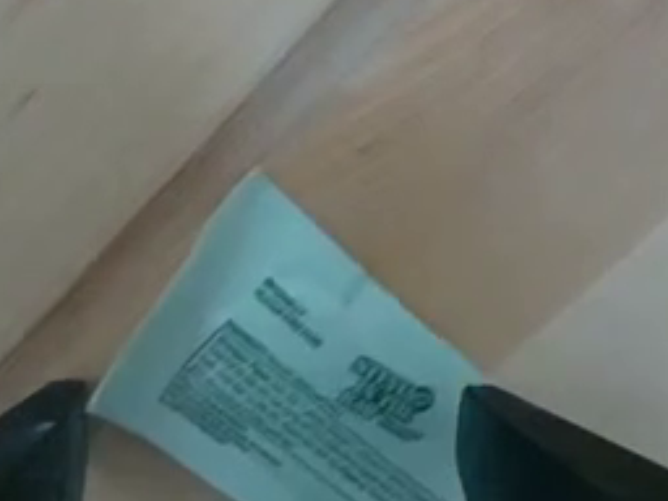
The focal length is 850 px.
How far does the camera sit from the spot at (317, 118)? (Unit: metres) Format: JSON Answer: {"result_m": 0.101}
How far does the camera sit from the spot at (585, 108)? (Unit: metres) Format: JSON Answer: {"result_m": 0.110}
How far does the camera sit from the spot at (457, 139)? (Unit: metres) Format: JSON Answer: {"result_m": 0.106}
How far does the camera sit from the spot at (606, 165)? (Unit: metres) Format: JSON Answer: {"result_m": 0.113}
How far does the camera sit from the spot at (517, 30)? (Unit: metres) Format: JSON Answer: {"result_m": 0.104}
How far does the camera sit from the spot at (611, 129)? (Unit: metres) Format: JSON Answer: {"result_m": 0.112}
